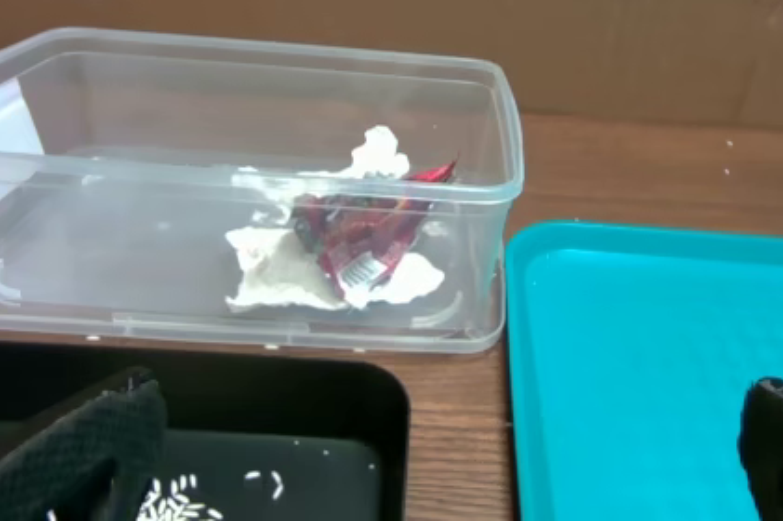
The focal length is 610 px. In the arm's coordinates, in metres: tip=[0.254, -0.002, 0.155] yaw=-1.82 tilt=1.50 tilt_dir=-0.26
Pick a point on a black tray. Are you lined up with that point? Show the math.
Black tray: at (298, 419)
Spot straight below the gripper: below the image
Error right in the image ≈ -0.054 m
Error up in the image ≈ 0.115 m
Image right, in the arm's axes = (cos(yaw), sin(yaw)) = (cos(-1.82), sin(-1.82)) = (-0.247, -0.969)
Image up, in the arm's axes = (-sin(yaw), cos(yaw)) = (0.969, -0.247)
Move = error right × image right + error up × image up = -0.054 × (-0.247, -0.969) + 0.115 × (0.969, -0.247) = (0.125, 0.024) m
Goal = tip + move = (0.254, -0.002) + (0.125, 0.024) = (0.379, 0.022) m
Distance to move = √(0.125² + 0.024²) = 0.127 m
Lined up (within 0.02 m)? 0.127 ≥ 0.02, so no
